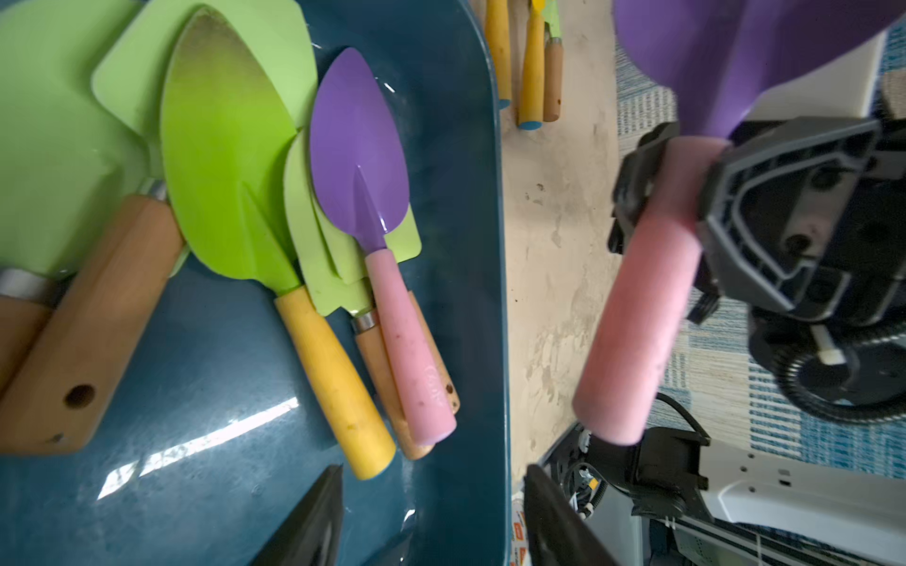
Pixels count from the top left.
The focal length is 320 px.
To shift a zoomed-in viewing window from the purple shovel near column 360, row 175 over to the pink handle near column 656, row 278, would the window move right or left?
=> Right.
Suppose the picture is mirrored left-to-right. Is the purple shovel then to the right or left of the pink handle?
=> Right.
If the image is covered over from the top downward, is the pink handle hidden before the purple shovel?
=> No.
